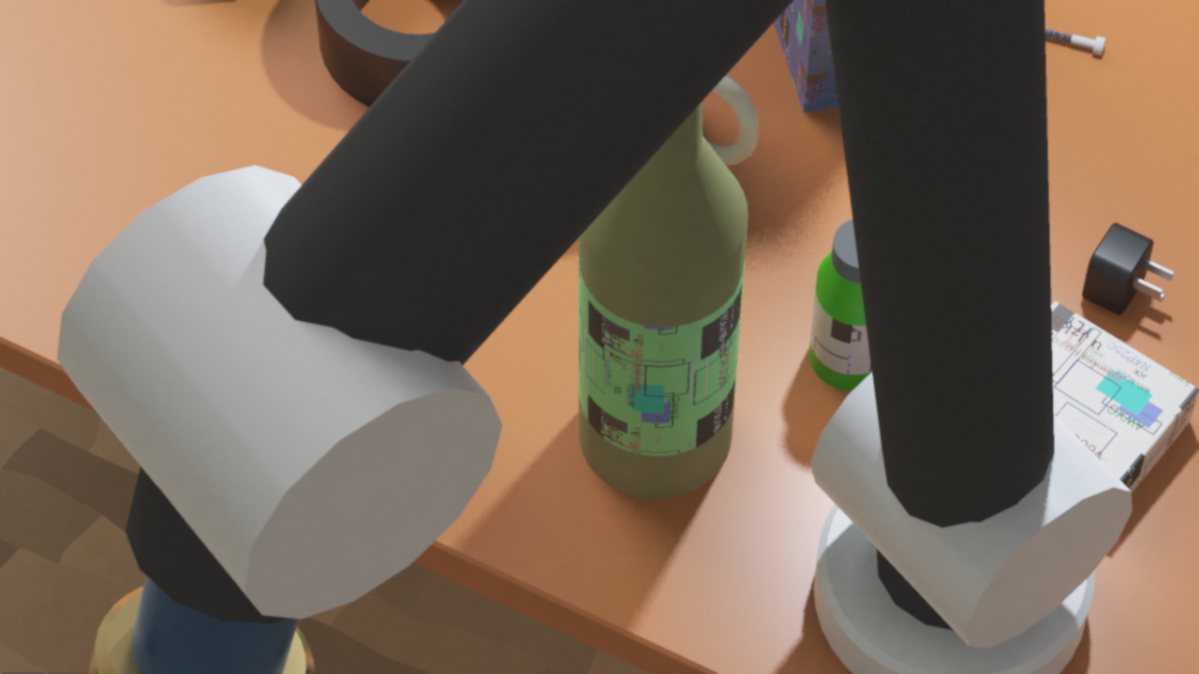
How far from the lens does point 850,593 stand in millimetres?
1567

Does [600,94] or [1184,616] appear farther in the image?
[1184,616]

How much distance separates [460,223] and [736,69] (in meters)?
0.775

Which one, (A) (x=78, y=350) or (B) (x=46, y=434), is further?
(B) (x=46, y=434)

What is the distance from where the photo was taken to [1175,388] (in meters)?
1.638

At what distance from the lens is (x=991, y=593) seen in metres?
1.471

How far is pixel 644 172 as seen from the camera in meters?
1.455

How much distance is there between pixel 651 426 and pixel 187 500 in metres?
0.555

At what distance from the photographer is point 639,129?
3.376 ft

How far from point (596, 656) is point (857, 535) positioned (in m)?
0.836

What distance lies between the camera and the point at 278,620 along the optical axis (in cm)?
110.4

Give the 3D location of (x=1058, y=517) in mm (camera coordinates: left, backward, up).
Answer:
(-199, -1458, -78)

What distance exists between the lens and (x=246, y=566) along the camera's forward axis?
3.388ft

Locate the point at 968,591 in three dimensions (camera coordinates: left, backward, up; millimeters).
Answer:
(-162, -1470, -111)

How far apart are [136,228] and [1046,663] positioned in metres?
0.634

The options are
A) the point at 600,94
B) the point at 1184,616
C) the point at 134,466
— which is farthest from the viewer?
the point at 134,466

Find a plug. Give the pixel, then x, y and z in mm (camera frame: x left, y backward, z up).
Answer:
[1121,270], at (-260, -1669, 33)

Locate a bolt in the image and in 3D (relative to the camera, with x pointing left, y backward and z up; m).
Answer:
(1078, 40), at (-0.256, -1.789, 0.158)

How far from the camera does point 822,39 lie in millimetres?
1720
